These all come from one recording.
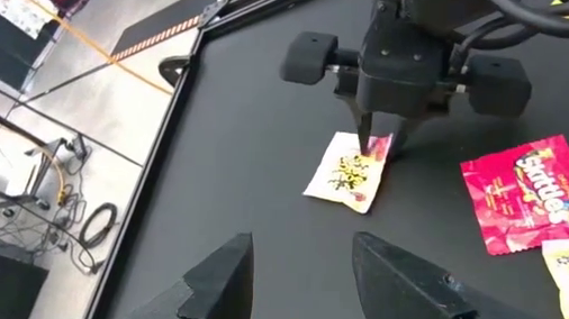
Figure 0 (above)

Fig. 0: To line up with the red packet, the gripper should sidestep right.
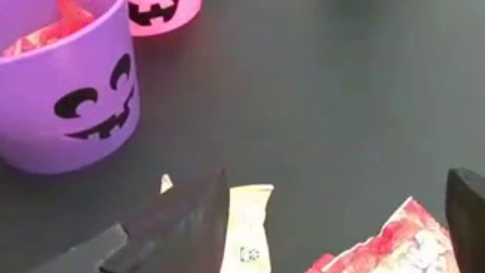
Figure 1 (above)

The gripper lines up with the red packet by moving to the right.
